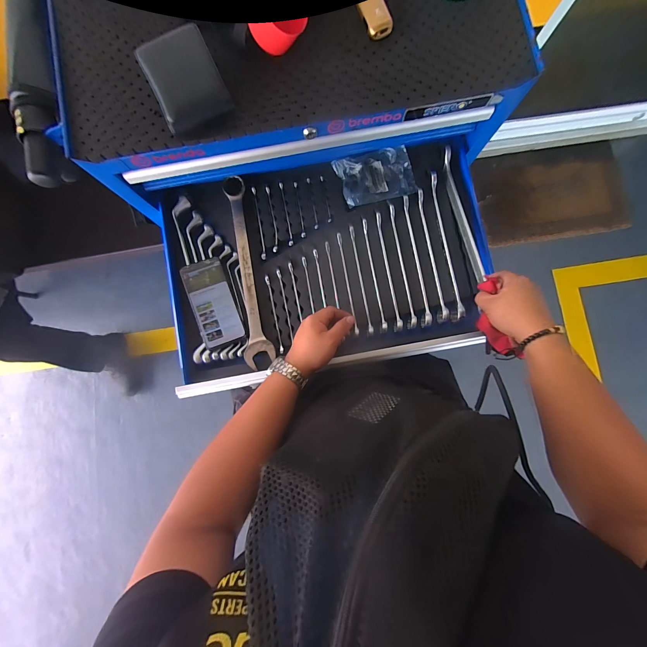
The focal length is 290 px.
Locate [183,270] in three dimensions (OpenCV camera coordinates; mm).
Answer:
(-256, -97, 529)

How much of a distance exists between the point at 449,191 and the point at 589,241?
1.238m

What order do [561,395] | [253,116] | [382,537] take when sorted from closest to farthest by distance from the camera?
[382,537] < [561,395] < [253,116]

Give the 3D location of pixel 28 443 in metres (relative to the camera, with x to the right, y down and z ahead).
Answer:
(-1.386, 0.561, 1.357)

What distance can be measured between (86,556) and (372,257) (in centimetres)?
178.9

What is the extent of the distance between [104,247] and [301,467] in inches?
55.17

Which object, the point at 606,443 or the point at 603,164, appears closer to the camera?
the point at 606,443

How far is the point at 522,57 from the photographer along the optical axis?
1.339 feet

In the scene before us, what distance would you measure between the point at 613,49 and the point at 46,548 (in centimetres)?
355.8

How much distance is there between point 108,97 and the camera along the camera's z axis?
39.9 cm

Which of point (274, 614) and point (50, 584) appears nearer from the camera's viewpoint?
point (274, 614)

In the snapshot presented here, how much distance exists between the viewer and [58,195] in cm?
100.3

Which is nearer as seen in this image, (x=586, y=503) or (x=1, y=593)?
(x=586, y=503)

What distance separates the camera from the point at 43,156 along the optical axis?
0.435 meters

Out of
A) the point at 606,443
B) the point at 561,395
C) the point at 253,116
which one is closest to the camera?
the point at 606,443

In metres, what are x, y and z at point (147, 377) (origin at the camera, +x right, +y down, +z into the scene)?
(-0.817, 0.250, 1.339)

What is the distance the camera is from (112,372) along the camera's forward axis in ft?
4.211

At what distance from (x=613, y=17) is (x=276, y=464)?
229.5 centimetres

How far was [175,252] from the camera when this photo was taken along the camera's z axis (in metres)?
0.539

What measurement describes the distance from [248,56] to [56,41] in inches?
10.59

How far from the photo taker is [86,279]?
3.953 ft

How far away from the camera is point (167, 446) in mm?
1381

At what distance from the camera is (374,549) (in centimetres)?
14.2
